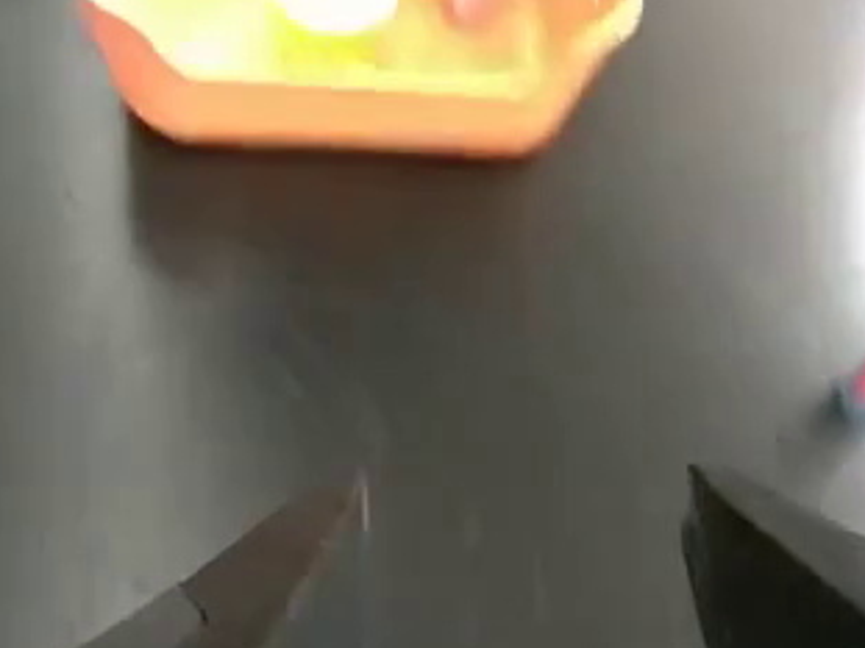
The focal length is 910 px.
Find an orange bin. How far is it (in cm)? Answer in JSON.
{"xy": [454, 90], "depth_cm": 33.2}
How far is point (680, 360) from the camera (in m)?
0.35
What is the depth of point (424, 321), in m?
0.34
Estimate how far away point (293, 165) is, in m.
0.36
